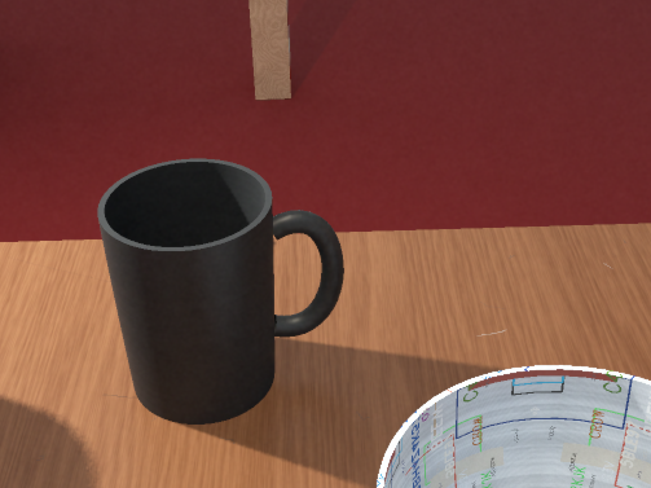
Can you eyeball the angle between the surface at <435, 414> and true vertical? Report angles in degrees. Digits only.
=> 1
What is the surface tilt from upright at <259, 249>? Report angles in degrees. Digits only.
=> 2
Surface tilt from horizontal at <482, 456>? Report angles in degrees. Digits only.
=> 85
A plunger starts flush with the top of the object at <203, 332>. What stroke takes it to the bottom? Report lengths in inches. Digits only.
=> 3.4
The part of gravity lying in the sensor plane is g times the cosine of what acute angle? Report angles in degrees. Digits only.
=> 34
